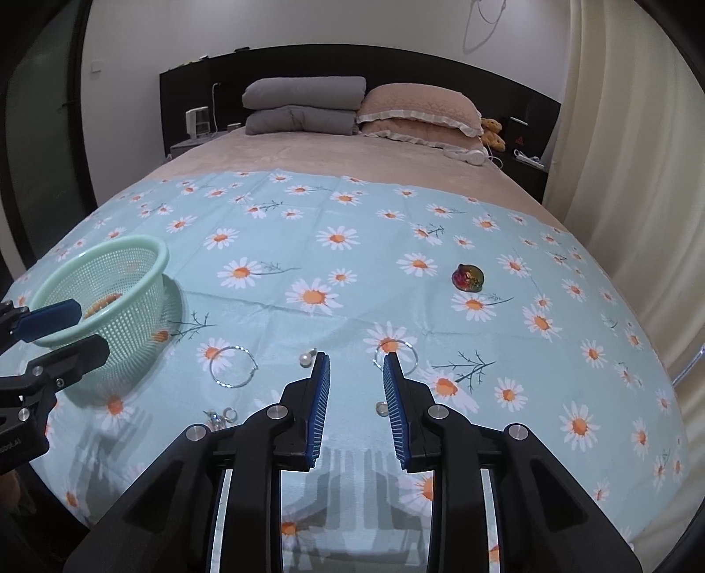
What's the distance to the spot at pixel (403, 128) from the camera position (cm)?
Around 118.9 centimetres.
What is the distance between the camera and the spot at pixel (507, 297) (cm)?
Around 33.6 centimetres.
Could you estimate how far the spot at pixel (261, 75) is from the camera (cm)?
Around 127.8 centimetres.
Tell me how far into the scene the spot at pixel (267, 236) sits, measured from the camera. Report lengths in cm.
Around 39.2 centimetres.
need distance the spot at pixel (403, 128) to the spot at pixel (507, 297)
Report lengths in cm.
Around 120.9 centimetres.
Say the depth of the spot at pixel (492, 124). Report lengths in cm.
Around 129.8 centimetres.
